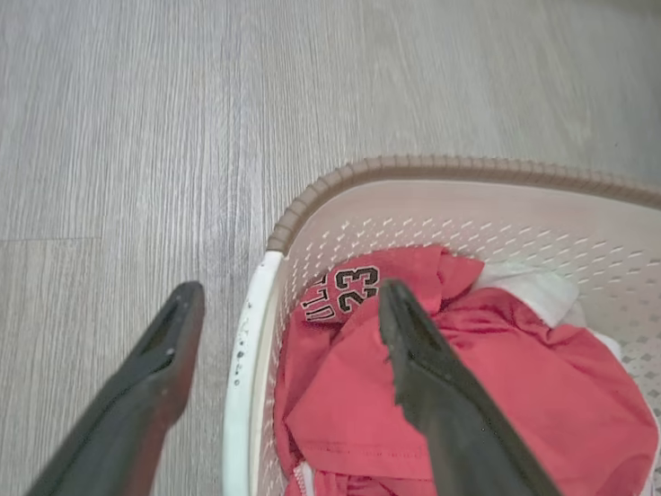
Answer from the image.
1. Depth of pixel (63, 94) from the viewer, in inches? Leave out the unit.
14.8
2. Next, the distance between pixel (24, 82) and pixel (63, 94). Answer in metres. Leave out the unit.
0.039
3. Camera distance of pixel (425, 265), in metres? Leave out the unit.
0.300
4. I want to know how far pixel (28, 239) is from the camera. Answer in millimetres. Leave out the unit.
335
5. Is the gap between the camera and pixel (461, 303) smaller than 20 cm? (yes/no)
No
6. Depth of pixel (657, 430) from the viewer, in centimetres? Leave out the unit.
29.3
